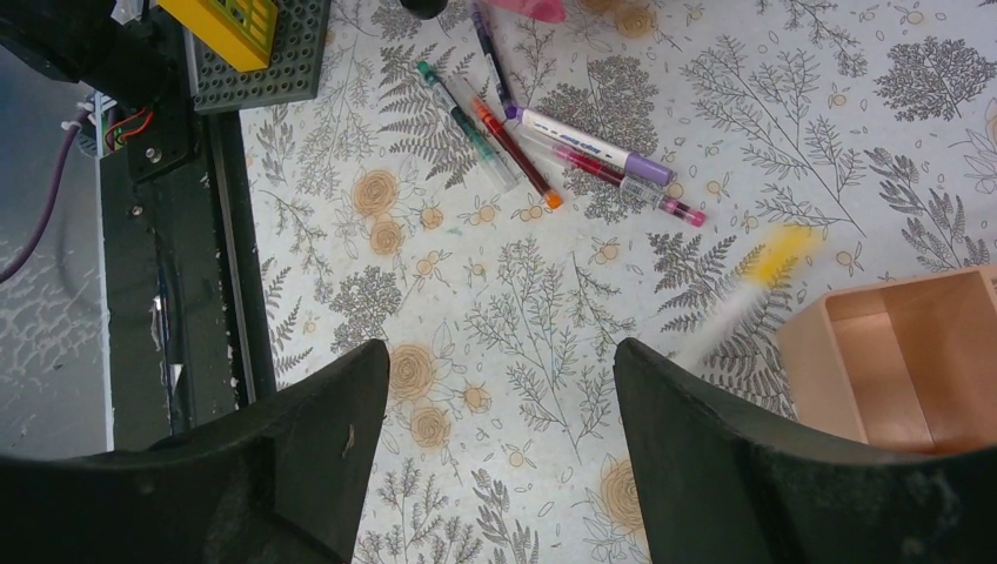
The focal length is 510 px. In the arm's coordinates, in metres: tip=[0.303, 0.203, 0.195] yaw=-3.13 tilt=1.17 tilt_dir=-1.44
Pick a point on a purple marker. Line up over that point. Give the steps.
Purple marker: pixel (642, 167)
Spot straight below the gripper: (583, 394)
Error right in the image ~ 0.048 m
Error up in the image ~ 0.149 m
Image right, in the arm's axes = (cos(yaw), sin(yaw)) = (cos(-3.13), sin(-3.13)) = (-1.000, -0.012)
Image up, in the arm's axes = (-sin(yaw), cos(yaw)) = (0.012, -1.000)
Move = error right * image right + error up * image up = 0.048 * (-1.000, -0.012) + 0.149 * (0.012, -1.000) = (-0.046, -0.150) m
Goal = tip + move = (0.303, 0.203) + (-0.046, -0.150) = (0.257, 0.053) m
Distance to move = sqrt((-0.046)**2 + (-0.150)**2) = 0.157 m
Lined up already (within 0.02 m)? 0.157 >= 0.02, so no
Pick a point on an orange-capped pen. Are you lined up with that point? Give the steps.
Orange-capped pen: pixel (493, 123)
Spot straight below the gripper: (583, 394)
Error right in the image ~ -0.057 m
Error up in the image ~ 0.201 m
Image right, in the arm's axes = (cos(yaw), sin(yaw)) = (cos(-3.13), sin(-3.13)) = (-1.000, -0.012)
Image up, in the arm's axes = (-sin(yaw), cos(yaw)) = (0.012, -1.000)
Move = error right * image right + error up * image up = -0.057 * (-1.000, -0.012) + 0.201 * (0.012, -1.000) = (0.059, -0.200) m
Goal = tip + move = (0.303, 0.203) + (0.059, -0.200) = (0.362, 0.003) m
Distance to move = sqrt(0.059**2 + (-0.200)**2) = 0.209 m
Lined up (within 0.02 m)? 0.209 >= 0.02, so no
